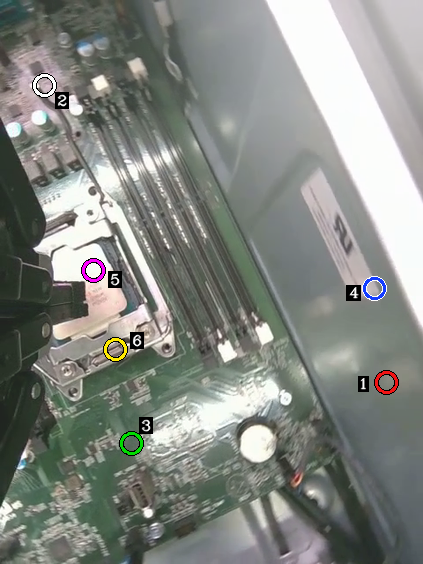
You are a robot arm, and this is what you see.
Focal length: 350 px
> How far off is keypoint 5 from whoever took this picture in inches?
7.1 inches
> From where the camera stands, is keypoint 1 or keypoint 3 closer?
keypoint 1
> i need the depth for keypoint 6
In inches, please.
7.2 inches
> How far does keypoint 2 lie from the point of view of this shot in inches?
7.5 inches
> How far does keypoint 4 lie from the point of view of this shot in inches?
2.9 inches
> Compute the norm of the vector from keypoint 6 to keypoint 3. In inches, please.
2.1 inches
